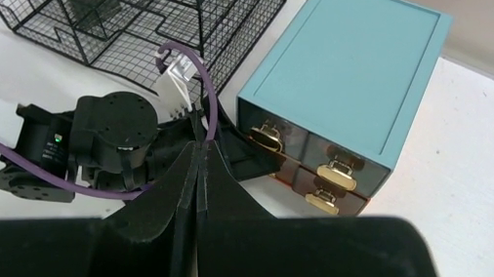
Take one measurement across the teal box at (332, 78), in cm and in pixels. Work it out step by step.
Physical size ≈ 15.7 cm
Edges: (269, 53), (415, 111)
Apparent size = √((415 - 269)² + (111 - 53)²) = 157 px
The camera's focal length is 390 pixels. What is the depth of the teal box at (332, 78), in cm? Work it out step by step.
Depth = focal length × physical size / apparent size = 390 × 15.7 / 157 = 39.0 cm
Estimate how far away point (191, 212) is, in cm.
8.1
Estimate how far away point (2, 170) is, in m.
0.32
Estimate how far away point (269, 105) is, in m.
0.38
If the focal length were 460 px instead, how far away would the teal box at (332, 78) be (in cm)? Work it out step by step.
Depth = focal length × physical size / apparent size = 460 × 15.7 / 157 = 46.0 cm
